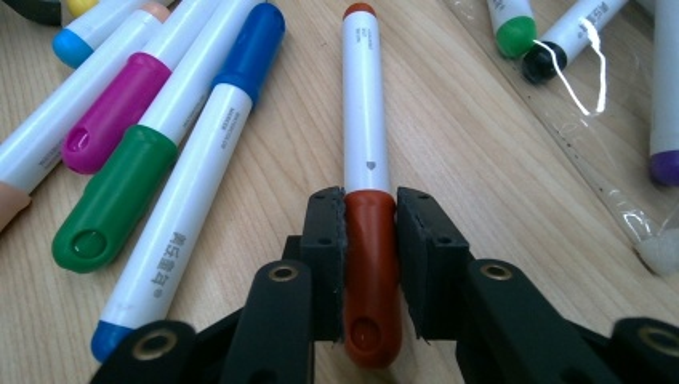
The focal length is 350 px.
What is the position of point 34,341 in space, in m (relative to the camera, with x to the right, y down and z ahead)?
(-0.087, 0.043, 0.099)

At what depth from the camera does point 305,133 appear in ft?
0.430

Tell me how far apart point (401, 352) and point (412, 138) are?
2.92 inches

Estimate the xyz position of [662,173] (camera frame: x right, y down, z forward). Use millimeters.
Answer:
(111, -6, 119)

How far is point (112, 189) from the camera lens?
4.06 inches

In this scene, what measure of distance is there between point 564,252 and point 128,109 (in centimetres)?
15.3

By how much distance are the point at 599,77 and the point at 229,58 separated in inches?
5.89

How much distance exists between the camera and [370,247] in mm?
84

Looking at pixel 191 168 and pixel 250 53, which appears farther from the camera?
pixel 250 53

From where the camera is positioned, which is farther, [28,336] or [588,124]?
[588,124]

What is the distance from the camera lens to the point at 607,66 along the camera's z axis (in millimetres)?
147

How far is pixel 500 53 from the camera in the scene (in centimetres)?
15.0

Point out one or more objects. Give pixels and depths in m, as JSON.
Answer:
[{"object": "green-capped marker", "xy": [140, 192], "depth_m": 0.108}, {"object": "red marker", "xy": [365, 120], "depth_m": 0.101}]

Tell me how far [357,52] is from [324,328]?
9.9 centimetres

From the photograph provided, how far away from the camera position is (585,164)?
0.126 metres

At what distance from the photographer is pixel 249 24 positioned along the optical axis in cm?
13.6

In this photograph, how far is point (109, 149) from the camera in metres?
0.114

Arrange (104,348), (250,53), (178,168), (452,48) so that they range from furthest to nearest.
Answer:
(452,48)
(250,53)
(178,168)
(104,348)
